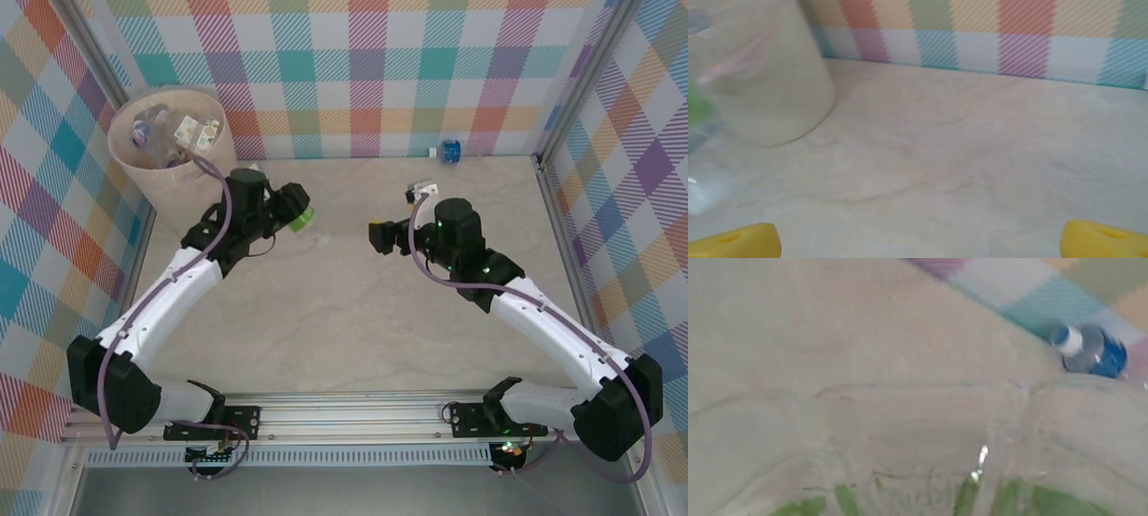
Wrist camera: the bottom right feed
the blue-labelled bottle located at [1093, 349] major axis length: 4 inches
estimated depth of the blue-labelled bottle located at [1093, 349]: 25 inches
